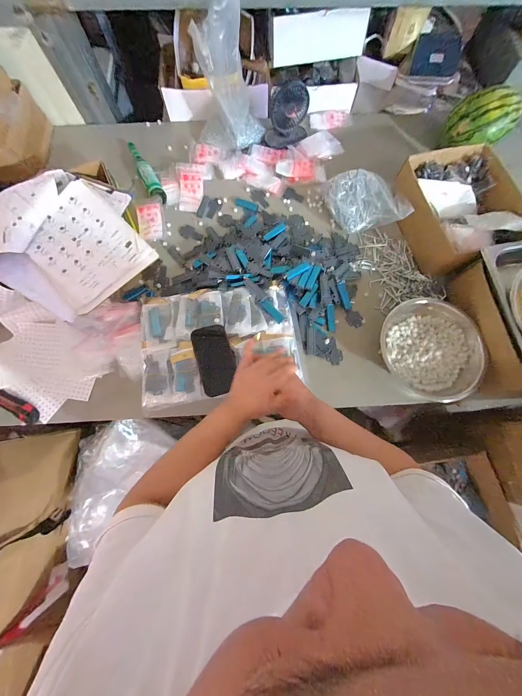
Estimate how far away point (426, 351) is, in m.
0.585
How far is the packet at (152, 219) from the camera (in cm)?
75.6
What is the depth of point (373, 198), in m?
0.686
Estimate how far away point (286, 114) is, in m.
0.734
